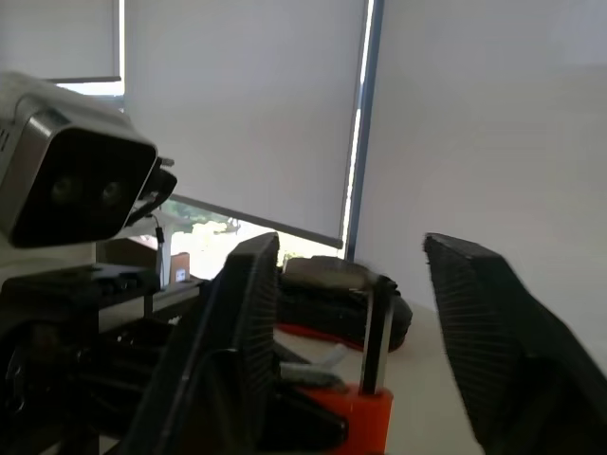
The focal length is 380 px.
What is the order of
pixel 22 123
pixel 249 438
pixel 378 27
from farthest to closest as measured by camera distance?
1. pixel 378 27
2. pixel 22 123
3. pixel 249 438

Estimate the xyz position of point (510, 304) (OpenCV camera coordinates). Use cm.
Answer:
(3.8, 1.4, 6.6)

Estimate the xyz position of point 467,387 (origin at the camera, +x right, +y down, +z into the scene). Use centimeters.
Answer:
(3.4, 3.3, 7.5)

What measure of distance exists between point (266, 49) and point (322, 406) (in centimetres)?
96.8

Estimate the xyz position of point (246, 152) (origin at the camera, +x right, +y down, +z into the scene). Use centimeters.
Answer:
(-14.3, -20.6, 101.2)

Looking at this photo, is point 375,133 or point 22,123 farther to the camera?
point 375,133

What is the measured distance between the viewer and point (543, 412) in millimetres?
63

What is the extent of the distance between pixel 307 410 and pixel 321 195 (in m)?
0.81

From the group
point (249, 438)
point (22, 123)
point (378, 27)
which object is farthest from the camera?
point (378, 27)

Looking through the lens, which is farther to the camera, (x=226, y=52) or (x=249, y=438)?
(x=226, y=52)

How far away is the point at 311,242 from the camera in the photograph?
94.5cm

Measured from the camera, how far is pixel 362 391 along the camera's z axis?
0.12 m

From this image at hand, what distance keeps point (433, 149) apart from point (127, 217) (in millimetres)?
694

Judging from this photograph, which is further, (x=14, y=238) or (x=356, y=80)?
(x=356, y=80)

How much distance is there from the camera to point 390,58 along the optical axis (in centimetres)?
76.9

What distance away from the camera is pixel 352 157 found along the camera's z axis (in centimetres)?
84.9

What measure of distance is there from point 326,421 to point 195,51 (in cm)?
114.8

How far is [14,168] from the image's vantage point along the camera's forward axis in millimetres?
103

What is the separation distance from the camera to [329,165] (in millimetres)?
885

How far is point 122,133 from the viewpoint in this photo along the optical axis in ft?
0.39

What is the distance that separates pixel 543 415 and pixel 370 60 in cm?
83.8

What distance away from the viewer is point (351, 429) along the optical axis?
0.11 m

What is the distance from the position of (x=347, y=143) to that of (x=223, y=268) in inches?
31.78
